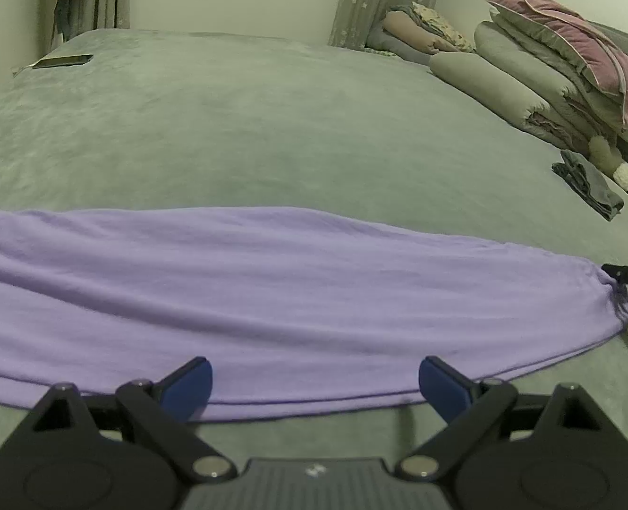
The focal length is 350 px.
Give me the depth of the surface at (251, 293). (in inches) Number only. 7.6
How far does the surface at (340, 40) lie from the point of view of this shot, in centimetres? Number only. 215.6
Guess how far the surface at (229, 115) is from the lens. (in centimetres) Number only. 42.1
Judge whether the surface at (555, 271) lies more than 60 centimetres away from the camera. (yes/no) No.
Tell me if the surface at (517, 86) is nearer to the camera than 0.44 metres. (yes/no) No.
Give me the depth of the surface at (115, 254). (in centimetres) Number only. 18.8
